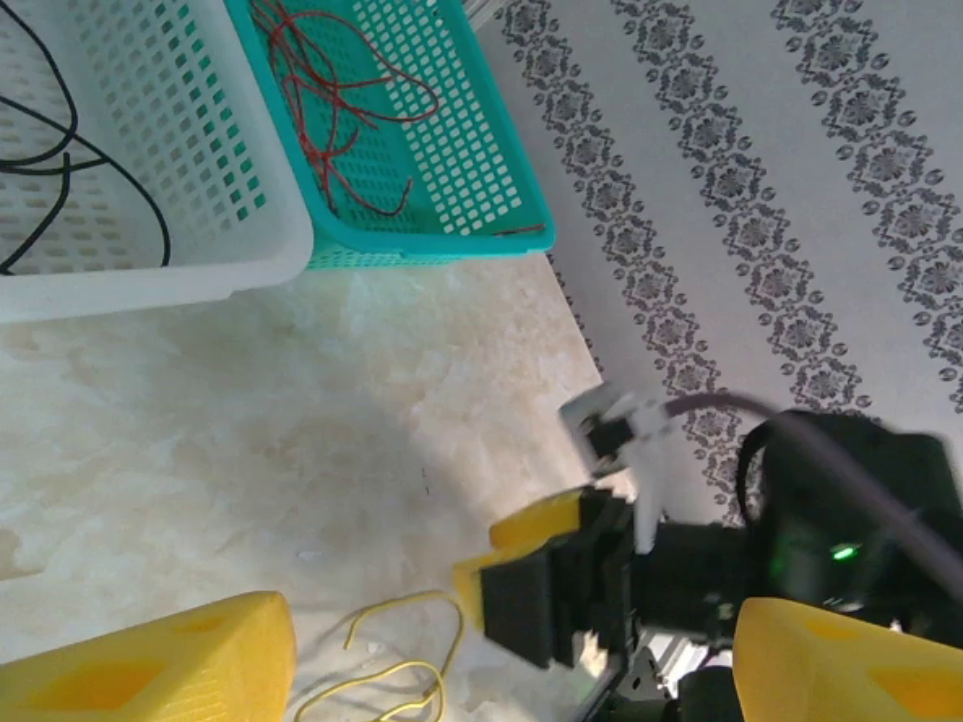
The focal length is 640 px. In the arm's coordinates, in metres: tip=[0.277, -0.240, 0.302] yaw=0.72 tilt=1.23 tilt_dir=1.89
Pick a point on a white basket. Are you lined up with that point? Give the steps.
White basket: at (156, 72)
Spot straight below the gripper: below the image
Offset right in the image: about -0.064 m
Offset up in the image: about 0.324 m
Image right, in the arm's axes = (cos(yaw), sin(yaw)) = (cos(0.72), sin(0.72)) = (0.752, 0.659)
Image up, in the arm's axes = (-sin(yaw), cos(yaw)) = (-0.659, 0.752)
Move = offset right * image right + offset up * image up = -0.064 * (0.752, 0.659) + 0.324 * (-0.659, 0.752) = (-0.262, 0.201) m
New position = tip + move = (0.277, -0.240) + (-0.262, 0.201) = (0.015, -0.039) m
Length of the move = sqrt((-0.262)^2 + 0.201^2) = 0.330 m
Lined up (within 0.02 m)? 0.330 >= 0.02, so no
